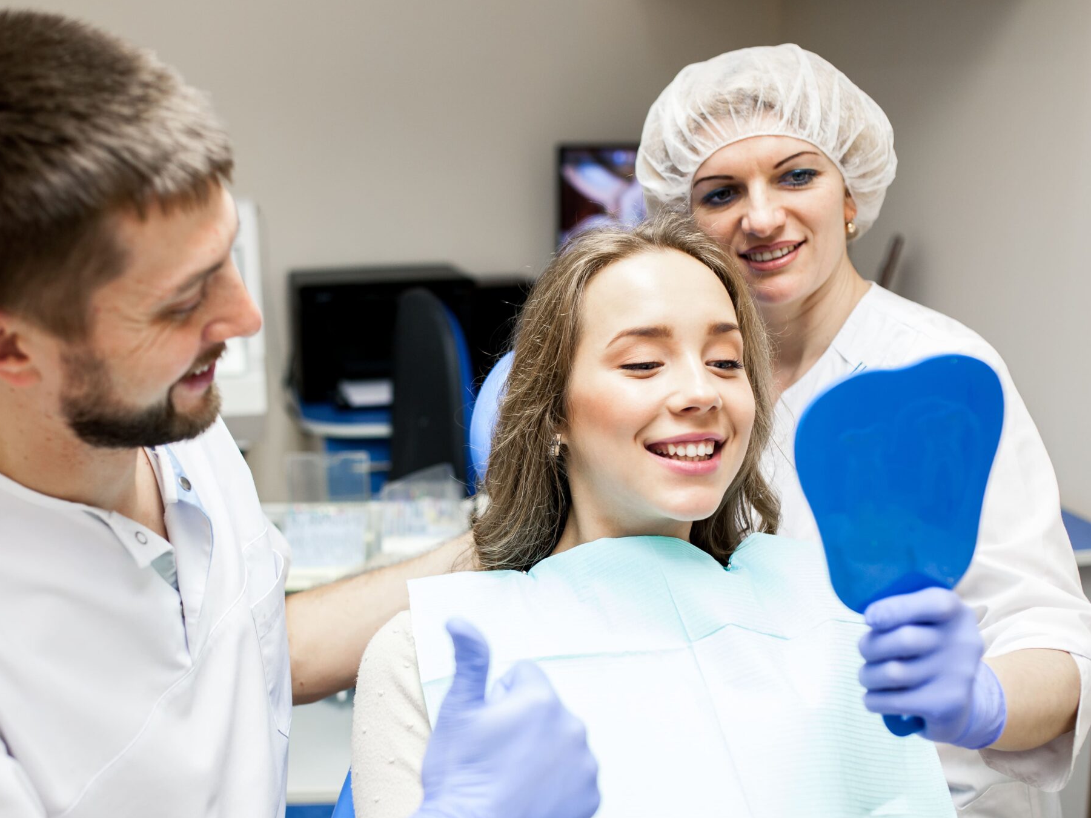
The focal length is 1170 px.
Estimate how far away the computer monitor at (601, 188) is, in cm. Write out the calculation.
Edges: (559, 145), (559, 247)
Real span ≈ 32.1 cm
Span in pixels = 247 − 145 = 102 px
Distance from the camera = focal length × real span ÷ span in pixels = 1170 × 32.1 ÷ 102 = 368.2 cm
